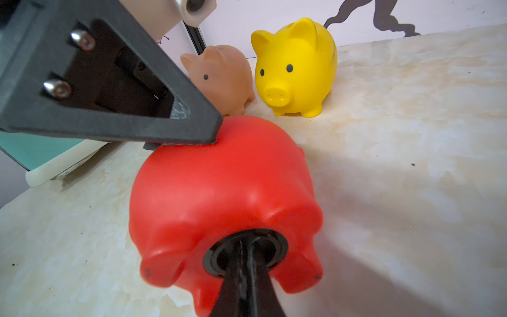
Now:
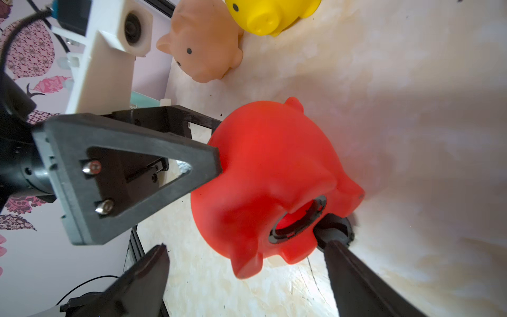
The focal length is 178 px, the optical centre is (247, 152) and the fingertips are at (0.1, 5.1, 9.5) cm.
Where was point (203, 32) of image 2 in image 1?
[225, 74]
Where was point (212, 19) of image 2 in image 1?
[237, 72]
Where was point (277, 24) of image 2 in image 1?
[285, 104]
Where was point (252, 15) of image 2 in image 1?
[271, 85]
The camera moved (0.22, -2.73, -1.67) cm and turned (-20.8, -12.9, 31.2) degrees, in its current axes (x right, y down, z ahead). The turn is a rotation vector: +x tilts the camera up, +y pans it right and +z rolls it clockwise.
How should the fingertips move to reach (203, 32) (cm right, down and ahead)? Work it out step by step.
Same point in image 1: (225, 74)
Lens distortion: small, but non-square pixels can throw off triangulation
Depth ≈ 24.0 cm
Right of the camera ≈ -5.9 cm
Down from the camera ≈ -15.1 cm
From the fingertips = (right, down, depth) - fingertips = (-5.9, -15.1, 24.0) - (0.1, 5.1, 9.5) = (-6.0, -20.2, 14.5) cm
Between the fingers? no
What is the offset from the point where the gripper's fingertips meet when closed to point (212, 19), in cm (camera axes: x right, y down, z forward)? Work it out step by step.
Same point in image 1: (237, 72)
Lens distortion: small, but non-square pixels can throw off triangulation
Depth ≈ 24.3 cm
Right of the camera ≈ -4.7 cm
Down from the camera ≈ -16.9 cm
From the fingertips = (right, down, depth) - fingertips = (-4.7, -16.9, 24.3) - (0.1, 5.1, 9.5) = (-4.8, -22.0, 14.8) cm
Between the fingers? no
